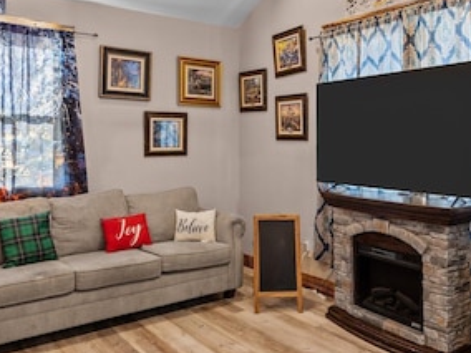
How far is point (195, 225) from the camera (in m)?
4.11
